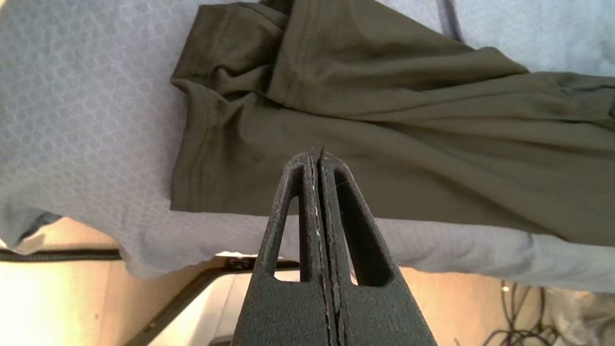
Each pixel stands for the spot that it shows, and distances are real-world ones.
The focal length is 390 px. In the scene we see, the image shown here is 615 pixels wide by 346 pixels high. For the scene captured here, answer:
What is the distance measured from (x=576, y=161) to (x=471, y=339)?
98.9cm

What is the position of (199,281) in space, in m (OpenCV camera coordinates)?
(-0.167, 0.166, 0.582)

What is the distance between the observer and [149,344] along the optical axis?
516 mm

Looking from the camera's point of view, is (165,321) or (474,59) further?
(165,321)

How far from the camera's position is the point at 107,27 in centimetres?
21.6

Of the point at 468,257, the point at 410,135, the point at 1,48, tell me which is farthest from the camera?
the point at 468,257

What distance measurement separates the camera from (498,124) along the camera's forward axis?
0.327m

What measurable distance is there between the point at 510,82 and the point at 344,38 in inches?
6.97

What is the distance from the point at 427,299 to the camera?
44.13 inches

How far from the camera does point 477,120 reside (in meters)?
0.316

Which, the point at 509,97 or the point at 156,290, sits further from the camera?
the point at 156,290

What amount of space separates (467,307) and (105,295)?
1.013 meters

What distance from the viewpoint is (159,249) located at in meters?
0.298

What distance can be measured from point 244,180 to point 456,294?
1116mm

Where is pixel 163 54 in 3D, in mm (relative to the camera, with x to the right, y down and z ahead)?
(-86, -71, 225)

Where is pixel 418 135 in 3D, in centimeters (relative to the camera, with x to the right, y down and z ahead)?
(8.2, -2.8, 29.5)

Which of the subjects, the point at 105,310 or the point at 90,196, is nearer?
the point at 90,196

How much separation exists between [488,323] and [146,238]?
1.246 m

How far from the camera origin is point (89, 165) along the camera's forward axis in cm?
22.5

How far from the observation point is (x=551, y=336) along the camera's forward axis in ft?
4.533

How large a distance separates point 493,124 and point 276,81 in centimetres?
19.7

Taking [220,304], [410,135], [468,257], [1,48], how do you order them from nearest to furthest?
1. [1,48]
2. [410,135]
3. [468,257]
4. [220,304]

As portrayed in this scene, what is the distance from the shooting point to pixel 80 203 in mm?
241
